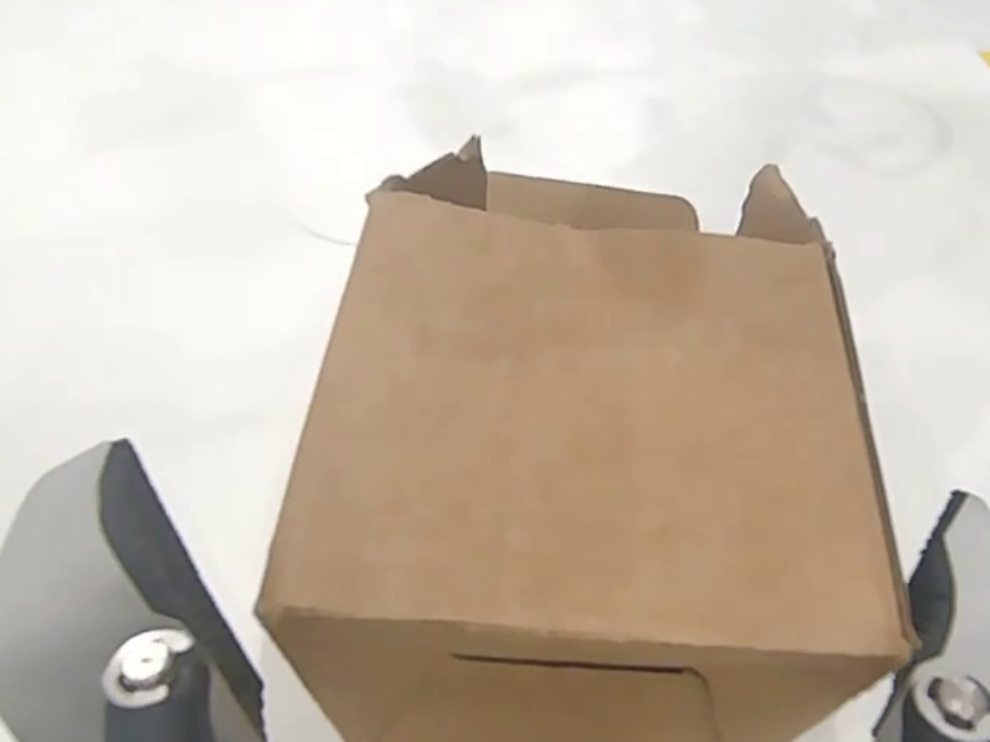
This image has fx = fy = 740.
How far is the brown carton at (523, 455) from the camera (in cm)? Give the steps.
Actual size ≈ 7.7 cm
Opposite edges: (301, 440), (878, 480)
Size in pixels = sqrt((878 - 301)^2 + (480 - 440)^2) = 578 px
Depth = focal length * actual size / size in pixels = 740 * 7.7 / 578 = 9.9 cm
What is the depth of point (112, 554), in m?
0.085
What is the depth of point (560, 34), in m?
0.321
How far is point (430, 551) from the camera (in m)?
0.090
